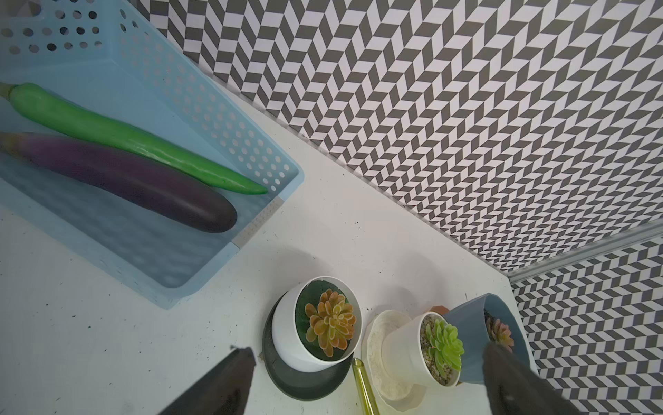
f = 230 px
- the spot at (527,199) depth estimate (millimeters): 623
- closest to lens, the spot at (432,243) or the spot at (549,33): spot at (549,33)
- the spot at (465,199) camera distance (millimeters): 632
